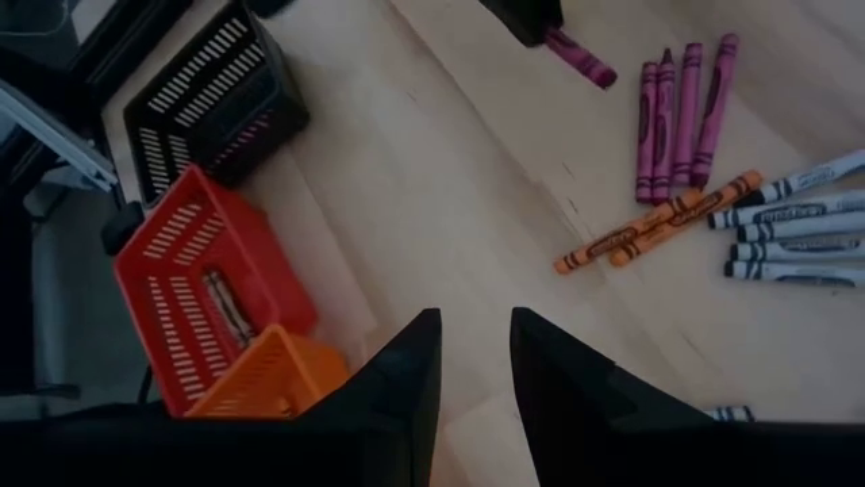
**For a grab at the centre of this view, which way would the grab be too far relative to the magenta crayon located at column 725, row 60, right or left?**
left

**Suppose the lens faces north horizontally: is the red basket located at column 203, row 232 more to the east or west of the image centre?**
west

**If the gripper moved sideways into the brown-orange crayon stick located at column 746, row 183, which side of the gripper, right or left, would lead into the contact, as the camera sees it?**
right

